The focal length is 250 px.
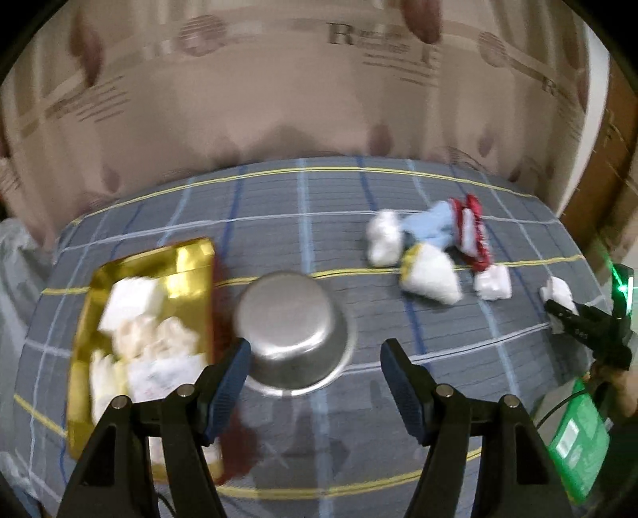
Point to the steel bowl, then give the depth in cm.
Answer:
(293, 330), 18.5 cm

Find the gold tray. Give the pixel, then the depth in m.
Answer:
(139,339), 0.176 m

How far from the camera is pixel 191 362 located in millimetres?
172

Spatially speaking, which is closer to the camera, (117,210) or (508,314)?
(508,314)

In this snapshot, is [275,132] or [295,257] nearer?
[295,257]

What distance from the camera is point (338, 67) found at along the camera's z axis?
281 millimetres

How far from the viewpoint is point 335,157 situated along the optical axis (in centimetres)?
39.9

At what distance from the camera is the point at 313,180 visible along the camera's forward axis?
378mm

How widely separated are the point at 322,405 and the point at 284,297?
97 millimetres

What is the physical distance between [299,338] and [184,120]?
39.2 cm

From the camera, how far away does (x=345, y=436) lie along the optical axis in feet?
0.54

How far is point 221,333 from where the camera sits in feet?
0.65

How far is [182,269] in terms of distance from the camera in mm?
263

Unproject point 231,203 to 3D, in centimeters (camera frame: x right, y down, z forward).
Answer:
(-13.0, -11.0, 35.0)

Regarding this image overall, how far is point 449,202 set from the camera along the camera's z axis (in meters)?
0.29

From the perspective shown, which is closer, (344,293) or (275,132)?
(344,293)

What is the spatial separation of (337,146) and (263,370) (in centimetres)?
38.7

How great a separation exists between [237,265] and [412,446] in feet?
0.86

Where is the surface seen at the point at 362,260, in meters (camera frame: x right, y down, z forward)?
(0.055, -0.016, 0.283)
